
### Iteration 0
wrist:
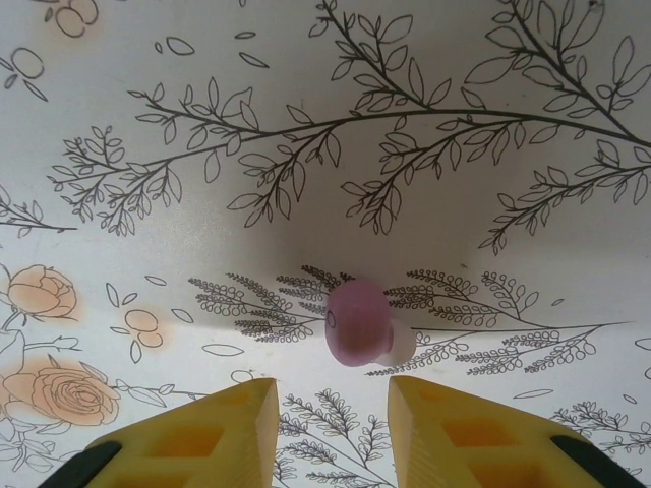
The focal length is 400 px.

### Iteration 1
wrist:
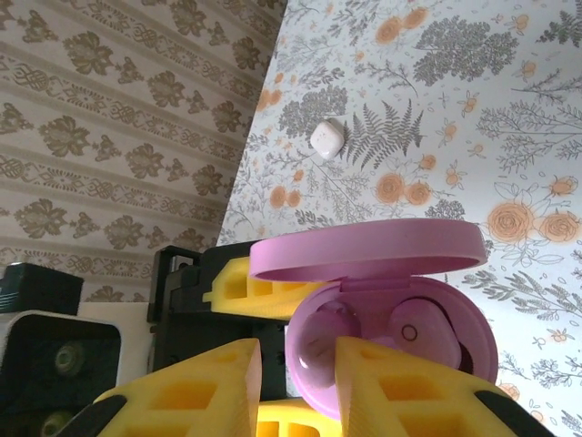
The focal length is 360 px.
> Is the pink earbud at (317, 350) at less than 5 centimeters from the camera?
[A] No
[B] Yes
A
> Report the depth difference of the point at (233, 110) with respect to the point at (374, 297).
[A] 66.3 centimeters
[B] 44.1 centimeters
A
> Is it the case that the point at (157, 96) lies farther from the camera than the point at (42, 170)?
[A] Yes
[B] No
A
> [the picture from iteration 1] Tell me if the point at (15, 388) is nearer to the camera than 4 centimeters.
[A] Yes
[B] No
B
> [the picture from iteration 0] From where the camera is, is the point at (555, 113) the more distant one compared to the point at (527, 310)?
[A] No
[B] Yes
A
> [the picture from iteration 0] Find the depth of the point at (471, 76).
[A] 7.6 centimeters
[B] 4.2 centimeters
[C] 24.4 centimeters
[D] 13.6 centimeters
A
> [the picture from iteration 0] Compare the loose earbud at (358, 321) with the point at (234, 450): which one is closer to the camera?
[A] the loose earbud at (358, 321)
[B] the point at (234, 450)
B
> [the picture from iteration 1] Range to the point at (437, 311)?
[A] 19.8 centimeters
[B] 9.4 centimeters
B
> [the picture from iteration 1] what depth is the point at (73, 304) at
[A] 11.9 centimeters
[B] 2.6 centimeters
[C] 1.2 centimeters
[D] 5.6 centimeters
A
